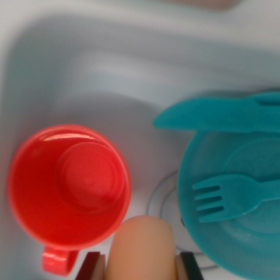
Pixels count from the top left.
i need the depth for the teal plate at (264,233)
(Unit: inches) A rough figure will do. 8 inches
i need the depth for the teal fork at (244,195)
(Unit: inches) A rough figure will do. 7 inches
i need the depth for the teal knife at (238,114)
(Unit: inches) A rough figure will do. 7 inches
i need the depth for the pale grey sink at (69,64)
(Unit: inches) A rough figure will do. 8 inches
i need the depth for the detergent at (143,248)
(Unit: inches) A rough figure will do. 6 inches
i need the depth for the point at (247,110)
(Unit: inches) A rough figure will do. 7 inches
